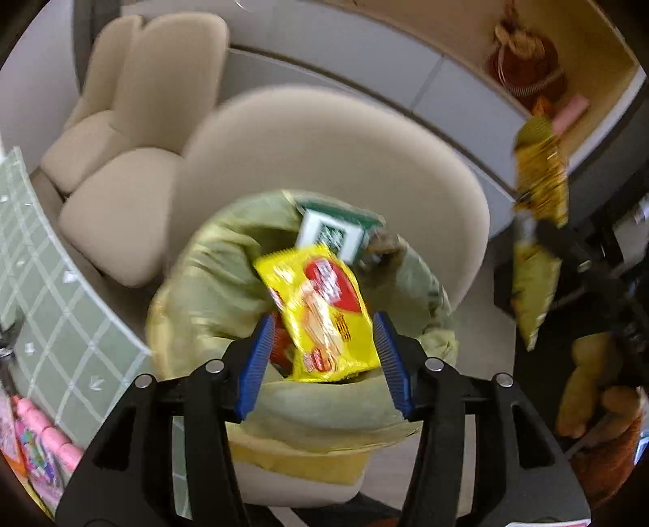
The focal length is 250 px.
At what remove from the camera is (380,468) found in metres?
0.815

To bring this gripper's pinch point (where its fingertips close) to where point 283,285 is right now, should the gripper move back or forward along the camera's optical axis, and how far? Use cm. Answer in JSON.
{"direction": "forward", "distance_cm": 4.5}

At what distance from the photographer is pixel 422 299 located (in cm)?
22.4

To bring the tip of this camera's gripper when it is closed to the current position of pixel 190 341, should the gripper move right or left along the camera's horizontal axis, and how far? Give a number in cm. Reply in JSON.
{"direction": "left", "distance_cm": 8.1}

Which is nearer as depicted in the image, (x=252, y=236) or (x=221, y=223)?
(x=221, y=223)

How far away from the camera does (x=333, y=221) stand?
215 millimetres

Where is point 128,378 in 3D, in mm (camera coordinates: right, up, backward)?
(-157, -98, -139)

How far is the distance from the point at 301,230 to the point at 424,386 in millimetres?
173

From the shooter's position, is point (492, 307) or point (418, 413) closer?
point (418, 413)

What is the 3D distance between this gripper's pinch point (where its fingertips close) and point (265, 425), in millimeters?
69

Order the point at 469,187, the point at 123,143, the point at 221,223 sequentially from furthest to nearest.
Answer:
the point at 123,143
the point at 469,187
the point at 221,223

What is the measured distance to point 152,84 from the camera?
17.37 inches

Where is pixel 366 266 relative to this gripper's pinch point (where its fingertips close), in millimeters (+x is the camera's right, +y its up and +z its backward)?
(48, 26, -134)

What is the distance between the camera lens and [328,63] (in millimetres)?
477

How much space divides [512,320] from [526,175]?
6.139 ft

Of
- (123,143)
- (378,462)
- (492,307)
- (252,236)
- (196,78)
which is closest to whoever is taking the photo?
(252,236)

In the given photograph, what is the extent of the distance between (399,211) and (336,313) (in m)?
0.138

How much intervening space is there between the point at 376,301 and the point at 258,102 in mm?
236

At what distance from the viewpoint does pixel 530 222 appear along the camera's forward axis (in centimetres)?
10.4

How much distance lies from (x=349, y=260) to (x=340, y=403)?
0.463ft

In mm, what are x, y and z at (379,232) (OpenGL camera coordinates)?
(59, 26, -250)

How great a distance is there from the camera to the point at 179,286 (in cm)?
14.9

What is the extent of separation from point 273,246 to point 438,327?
16.4cm

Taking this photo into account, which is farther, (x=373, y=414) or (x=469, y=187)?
(x=469, y=187)

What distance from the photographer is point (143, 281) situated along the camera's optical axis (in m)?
0.521

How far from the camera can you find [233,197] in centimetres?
22.0

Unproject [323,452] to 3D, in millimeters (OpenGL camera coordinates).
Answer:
(1, -128, -128)
